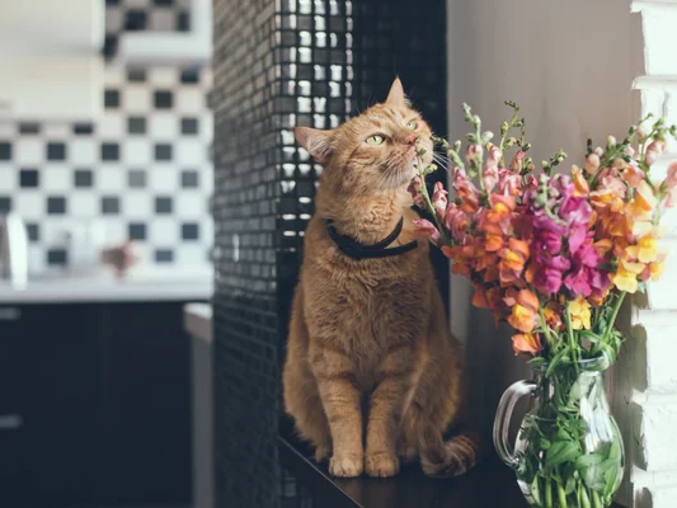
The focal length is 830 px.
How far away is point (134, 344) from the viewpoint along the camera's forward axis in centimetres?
295

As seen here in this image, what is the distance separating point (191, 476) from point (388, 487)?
7.37 ft

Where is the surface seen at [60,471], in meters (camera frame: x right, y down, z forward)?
(-0.97, 0.76, 2.89)

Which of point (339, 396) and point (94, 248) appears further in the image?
point (94, 248)

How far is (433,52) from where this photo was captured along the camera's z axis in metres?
1.19

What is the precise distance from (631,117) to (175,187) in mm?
3005

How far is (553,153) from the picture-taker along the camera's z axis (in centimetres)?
92

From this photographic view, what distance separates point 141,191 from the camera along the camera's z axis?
11.7 ft

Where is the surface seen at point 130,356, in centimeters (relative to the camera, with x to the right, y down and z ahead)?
(-74, 36, 295)

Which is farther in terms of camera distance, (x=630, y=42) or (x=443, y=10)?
(x=443, y=10)

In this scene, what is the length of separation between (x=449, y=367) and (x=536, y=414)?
25cm

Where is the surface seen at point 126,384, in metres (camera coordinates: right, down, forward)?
(-0.75, 0.46, 2.95)

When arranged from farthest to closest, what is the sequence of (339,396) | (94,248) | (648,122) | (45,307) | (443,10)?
(94,248) > (45,307) > (443,10) > (339,396) > (648,122)

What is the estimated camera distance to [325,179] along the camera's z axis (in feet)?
3.32

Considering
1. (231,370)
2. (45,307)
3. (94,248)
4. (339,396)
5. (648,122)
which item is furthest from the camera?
(94,248)

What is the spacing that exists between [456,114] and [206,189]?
2.57 metres

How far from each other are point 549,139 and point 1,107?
8.59 ft

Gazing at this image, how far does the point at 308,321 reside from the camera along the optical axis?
1.01 meters

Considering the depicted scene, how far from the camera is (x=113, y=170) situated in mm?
3539

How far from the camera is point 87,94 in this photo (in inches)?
122

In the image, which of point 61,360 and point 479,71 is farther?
point 61,360

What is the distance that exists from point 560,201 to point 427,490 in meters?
0.39

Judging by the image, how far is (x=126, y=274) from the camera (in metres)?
3.38
